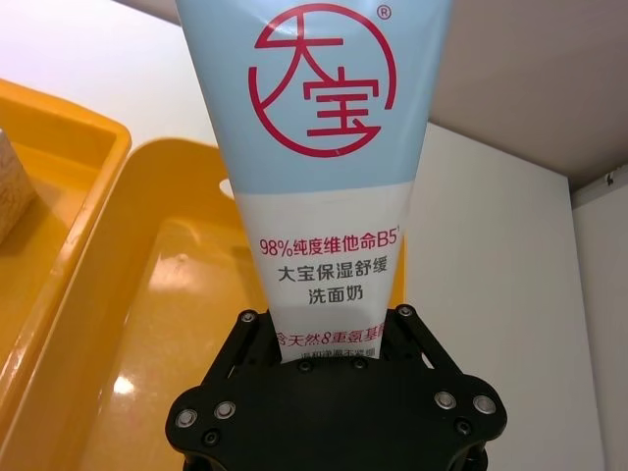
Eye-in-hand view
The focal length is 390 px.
The depth of the spot at x=425, y=193 is 46.2 cm.
The depth of the spot at x=388, y=387 is 11.1 cm.
The depth of the spot at x=109, y=168 is 27.5 cm.
The depth of the spot at x=119, y=373 is 29.1 cm.
The depth of the spot at x=398, y=229 is 10.2 cm.
The depth of the spot at x=203, y=287 is 33.8 cm.
Looking through the camera, the spot at x=120, y=107 is about 36.8 cm away.
